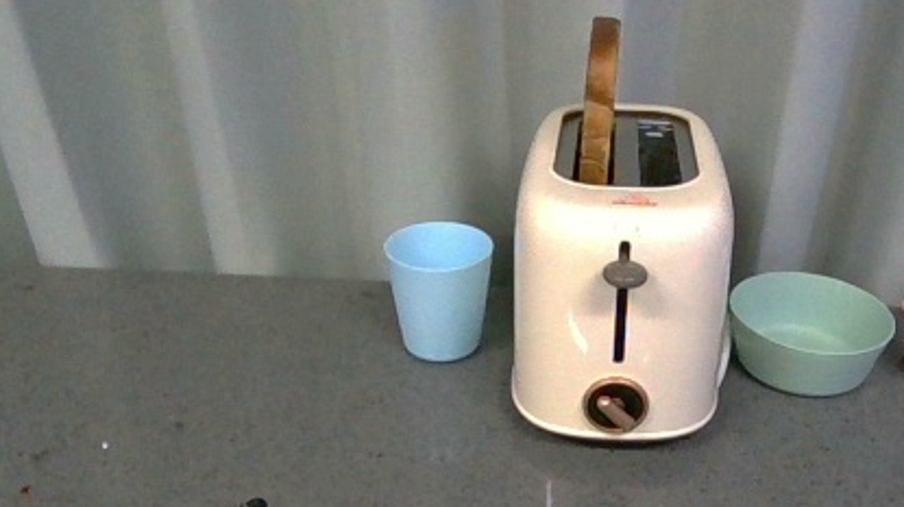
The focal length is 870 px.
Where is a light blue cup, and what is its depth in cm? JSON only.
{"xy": [447, 325], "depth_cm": 62.5}
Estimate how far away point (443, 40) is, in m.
0.639
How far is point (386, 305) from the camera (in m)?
0.717
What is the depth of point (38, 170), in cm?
70.6
